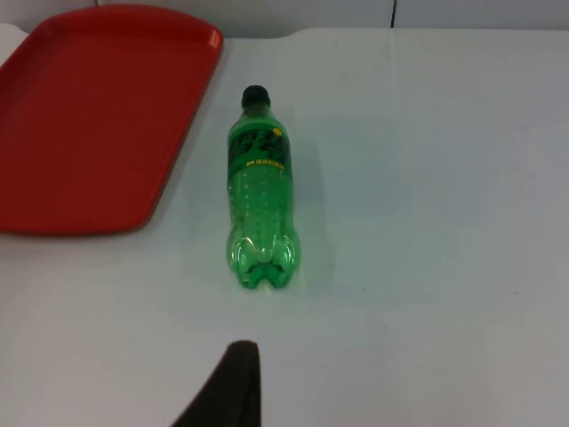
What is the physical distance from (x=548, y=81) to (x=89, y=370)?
0.586 metres

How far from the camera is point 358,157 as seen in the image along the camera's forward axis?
567 mm

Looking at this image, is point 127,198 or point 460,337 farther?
point 127,198

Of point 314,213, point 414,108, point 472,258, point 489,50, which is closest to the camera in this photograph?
point 472,258

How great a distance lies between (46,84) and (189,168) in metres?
0.238

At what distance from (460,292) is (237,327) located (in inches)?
7.40

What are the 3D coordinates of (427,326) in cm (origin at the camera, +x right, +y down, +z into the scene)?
(11.5, 7.8, 43.7)

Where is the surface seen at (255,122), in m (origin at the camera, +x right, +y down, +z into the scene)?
(-0.027, -0.102, 0.517)

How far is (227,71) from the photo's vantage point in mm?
673

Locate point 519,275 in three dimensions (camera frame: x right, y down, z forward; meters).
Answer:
(0.202, 0.040, 0.467)

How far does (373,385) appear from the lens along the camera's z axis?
405mm

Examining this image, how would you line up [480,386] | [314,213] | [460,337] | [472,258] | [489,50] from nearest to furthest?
[480,386]
[460,337]
[472,258]
[314,213]
[489,50]

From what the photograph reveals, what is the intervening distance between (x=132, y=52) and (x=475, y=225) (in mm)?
476

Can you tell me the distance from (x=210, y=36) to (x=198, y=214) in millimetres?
295

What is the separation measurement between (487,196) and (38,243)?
1.394 feet

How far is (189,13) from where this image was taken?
730mm

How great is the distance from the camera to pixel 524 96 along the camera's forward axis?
627 millimetres

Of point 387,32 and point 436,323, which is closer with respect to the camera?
point 436,323

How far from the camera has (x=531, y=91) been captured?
24.92 inches

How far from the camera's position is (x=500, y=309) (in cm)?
44.6

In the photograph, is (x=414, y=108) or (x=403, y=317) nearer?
(x=403, y=317)

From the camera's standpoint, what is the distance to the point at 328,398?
400mm

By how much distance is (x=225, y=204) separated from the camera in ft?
1.733
